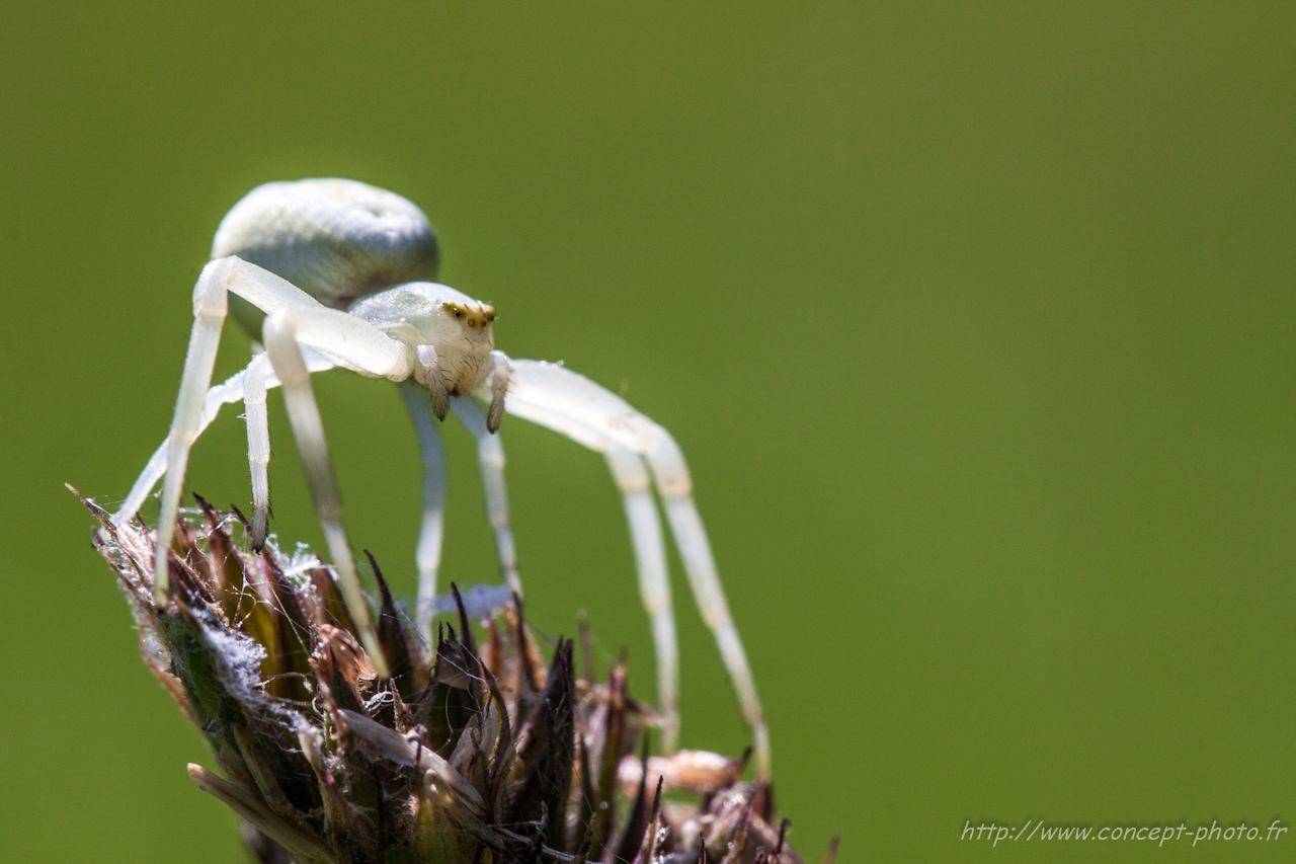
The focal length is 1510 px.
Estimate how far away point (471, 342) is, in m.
0.03
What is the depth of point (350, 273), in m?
0.04
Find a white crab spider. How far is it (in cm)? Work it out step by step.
Pixel: (435, 350)
Endpoints: (213, 262), (767, 734)
Size in the image = √((767 - 213)² + (734 - 262)²) = 728 px
Actual size ≈ 1.7 cm
Distance = focal length · actual size / size in the image = 1510 · 1.7 / 728 = 3.5 cm
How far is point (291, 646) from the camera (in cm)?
3.0
